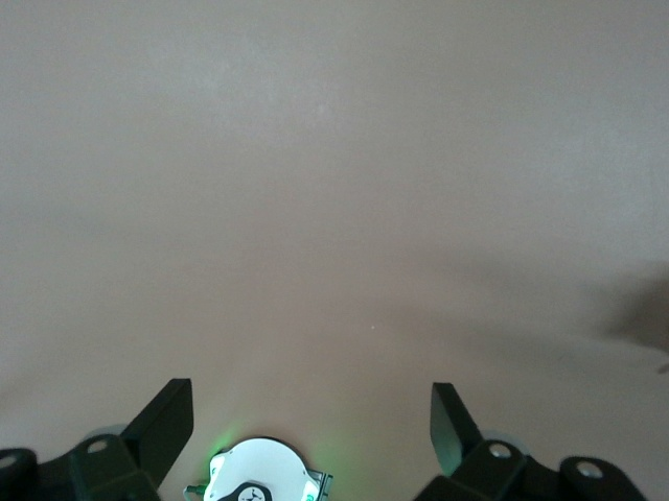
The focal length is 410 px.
the surface at x=318, y=452 further than 1 m from cam Nope.
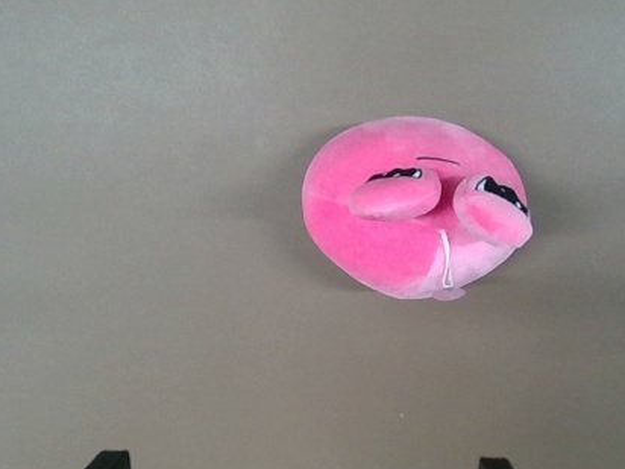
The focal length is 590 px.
the surface at x=439, y=422 further than 1 m from cam Nope.
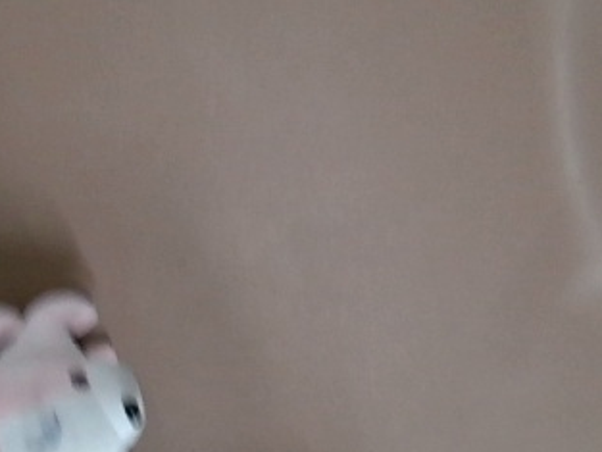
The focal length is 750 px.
the surface at x=250, y=331 further than 0.39 m from cam Yep.
